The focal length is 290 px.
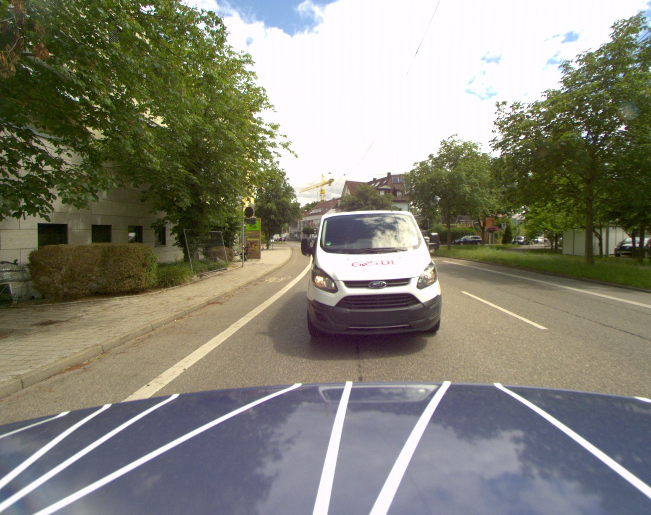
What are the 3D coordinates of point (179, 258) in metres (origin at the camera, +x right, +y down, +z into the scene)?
(-7.19, 0.00, 15.18)

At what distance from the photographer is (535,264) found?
12582mm

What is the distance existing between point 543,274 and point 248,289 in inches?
445

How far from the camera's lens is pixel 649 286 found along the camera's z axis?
24.0ft

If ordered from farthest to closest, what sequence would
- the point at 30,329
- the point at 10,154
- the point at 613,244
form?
the point at 613,244 > the point at 30,329 > the point at 10,154

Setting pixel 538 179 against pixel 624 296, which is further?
pixel 538 179

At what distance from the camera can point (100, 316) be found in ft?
23.5

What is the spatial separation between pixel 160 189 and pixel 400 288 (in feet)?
33.9

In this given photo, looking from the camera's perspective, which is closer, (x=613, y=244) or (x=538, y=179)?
(x=538, y=179)

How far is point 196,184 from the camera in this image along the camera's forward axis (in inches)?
391

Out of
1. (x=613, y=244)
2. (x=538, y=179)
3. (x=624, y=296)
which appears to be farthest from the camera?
(x=613, y=244)

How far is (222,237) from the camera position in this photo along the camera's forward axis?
17.4 meters

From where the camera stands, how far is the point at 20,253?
8202 mm

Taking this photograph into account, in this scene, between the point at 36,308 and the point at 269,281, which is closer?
the point at 36,308

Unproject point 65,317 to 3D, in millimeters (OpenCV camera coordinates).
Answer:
(-5694, 1290, 7046)

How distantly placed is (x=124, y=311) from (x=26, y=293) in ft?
10.2

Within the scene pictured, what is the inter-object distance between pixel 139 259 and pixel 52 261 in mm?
1665

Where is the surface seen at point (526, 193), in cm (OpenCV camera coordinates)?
(918, -287, 1221)

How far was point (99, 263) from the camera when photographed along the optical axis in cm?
811

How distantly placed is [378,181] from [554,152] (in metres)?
49.6

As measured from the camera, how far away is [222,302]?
333 inches

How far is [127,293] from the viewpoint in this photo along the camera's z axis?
8.41 meters

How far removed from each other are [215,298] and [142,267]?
7.21 ft
